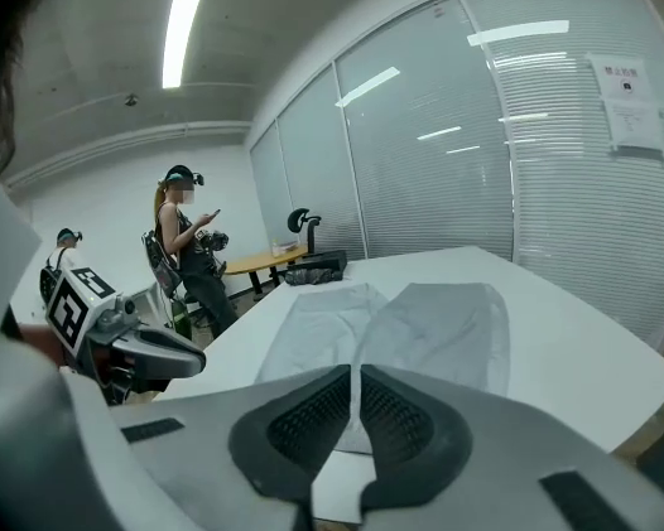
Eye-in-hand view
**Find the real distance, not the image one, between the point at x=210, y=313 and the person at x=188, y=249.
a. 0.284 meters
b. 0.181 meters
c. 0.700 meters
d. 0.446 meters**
d. 0.446 meters

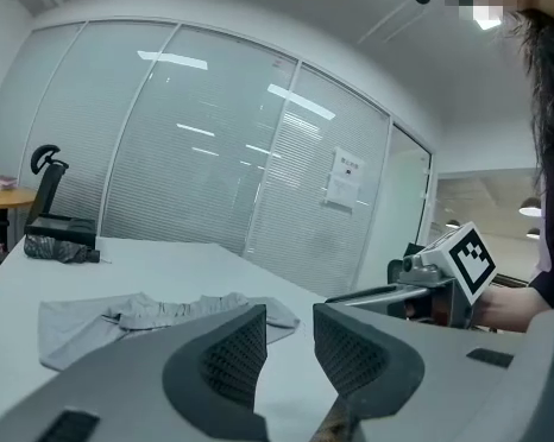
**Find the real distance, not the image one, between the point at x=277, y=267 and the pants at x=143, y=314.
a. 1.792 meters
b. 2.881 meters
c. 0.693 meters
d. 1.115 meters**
d. 1.115 meters

